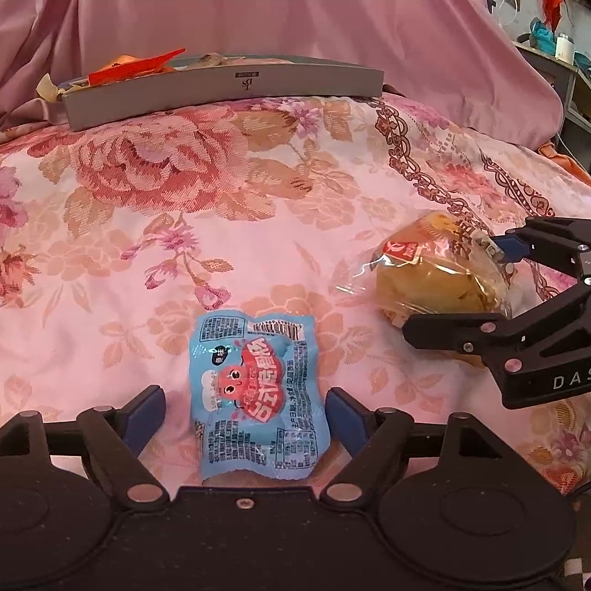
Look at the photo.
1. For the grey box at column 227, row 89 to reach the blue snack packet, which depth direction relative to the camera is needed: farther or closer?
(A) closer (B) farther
A
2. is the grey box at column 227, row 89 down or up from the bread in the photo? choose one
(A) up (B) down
A
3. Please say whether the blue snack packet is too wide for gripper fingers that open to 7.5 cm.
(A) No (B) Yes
A
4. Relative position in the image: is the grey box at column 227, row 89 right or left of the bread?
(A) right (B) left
B
